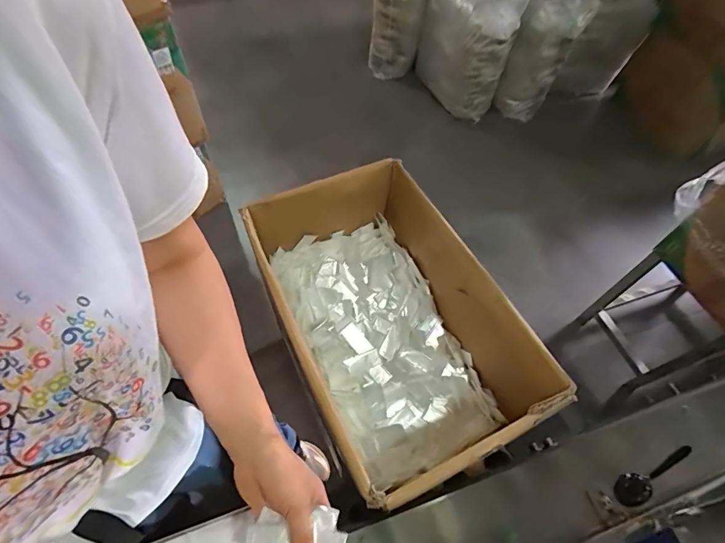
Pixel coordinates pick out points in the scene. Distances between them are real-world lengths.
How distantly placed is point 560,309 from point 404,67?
1.76 m

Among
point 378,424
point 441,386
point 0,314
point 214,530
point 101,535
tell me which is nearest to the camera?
point 0,314

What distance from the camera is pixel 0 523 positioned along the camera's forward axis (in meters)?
0.21

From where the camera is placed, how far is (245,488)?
1.271 ft

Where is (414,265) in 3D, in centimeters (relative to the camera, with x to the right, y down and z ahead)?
(10.7, -1.2, 81.7)

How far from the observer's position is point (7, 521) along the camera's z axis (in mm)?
216

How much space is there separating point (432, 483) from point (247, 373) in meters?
0.25

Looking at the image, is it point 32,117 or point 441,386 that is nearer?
point 32,117

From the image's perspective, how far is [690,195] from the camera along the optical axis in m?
0.98

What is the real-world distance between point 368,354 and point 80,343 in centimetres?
56.3

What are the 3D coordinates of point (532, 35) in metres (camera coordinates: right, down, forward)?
(0.786, -1.088, 1.827)

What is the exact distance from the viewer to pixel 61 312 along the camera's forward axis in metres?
0.19

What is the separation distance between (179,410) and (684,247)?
1.19m

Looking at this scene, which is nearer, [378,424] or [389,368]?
[378,424]

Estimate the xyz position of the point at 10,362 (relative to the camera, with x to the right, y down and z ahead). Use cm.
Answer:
(-16.1, 4.2, 18.2)

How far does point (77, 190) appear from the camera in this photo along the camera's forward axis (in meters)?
0.20

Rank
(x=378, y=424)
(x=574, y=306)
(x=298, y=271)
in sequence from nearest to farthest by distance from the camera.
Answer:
(x=378, y=424) < (x=298, y=271) < (x=574, y=306)

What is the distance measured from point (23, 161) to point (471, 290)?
0.59 m

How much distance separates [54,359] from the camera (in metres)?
0.19

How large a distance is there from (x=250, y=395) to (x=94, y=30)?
31.1 cm

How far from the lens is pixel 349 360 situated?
2.368 feet

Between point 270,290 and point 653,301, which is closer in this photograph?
point 270,290

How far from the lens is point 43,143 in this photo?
184 mm
